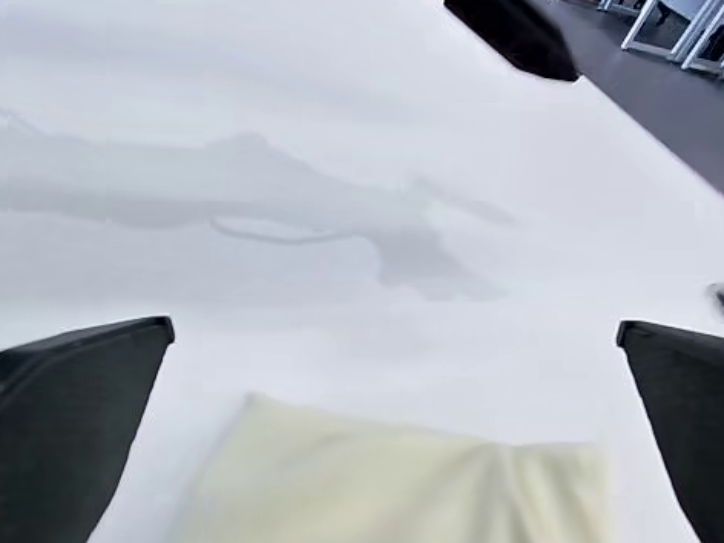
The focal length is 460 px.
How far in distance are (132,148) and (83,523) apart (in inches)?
10.68

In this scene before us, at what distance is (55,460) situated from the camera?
0.068m

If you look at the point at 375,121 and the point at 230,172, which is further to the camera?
the point at 375,121

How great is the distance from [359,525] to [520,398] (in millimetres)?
106

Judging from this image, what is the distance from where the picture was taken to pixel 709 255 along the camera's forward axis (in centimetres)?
37.3

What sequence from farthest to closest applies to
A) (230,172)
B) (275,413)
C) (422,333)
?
(230,172) > (422,333) > (275,413)

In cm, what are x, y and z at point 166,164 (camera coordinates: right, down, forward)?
(-11.7, -6.4, 29.6)

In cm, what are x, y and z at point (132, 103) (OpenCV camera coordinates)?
(-15.2, -11.2, 33.4)

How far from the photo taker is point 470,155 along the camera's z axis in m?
0.400

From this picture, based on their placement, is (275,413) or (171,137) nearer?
(275,413)

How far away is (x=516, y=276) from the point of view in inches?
11.72

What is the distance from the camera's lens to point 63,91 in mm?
324

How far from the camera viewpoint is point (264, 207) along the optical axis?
0.289 metres

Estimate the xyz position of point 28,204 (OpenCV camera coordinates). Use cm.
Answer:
(-16.6, -3.3, 24.9)

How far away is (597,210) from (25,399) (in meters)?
0.407

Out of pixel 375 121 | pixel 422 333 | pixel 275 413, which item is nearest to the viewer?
pixel 275 413

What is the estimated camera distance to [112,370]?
84 mm

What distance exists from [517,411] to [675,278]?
0.210 m

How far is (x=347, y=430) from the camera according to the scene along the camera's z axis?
0.193m

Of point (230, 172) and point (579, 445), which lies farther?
point (230, 172)

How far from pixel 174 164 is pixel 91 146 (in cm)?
4.6

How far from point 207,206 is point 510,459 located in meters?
0.211

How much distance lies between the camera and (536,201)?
371 millimetres
